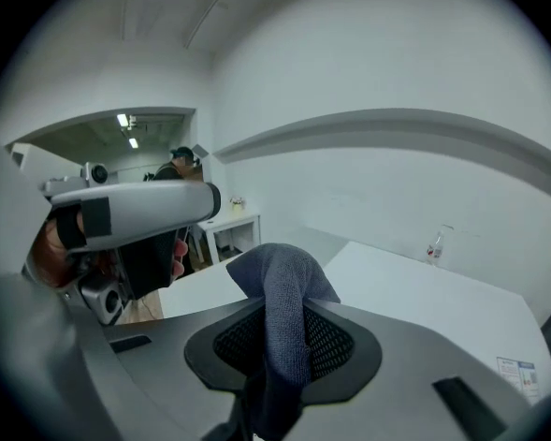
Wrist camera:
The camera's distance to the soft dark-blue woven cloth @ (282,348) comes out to 0.068 m.
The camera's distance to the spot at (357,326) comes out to 0.055 m.
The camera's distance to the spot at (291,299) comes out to 0.089 m.
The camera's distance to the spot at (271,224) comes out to 1.394 m.
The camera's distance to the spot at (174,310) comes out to 0.369 m.
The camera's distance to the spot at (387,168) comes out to 0.606 m.
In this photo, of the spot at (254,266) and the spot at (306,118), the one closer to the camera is the spot at (254,266).
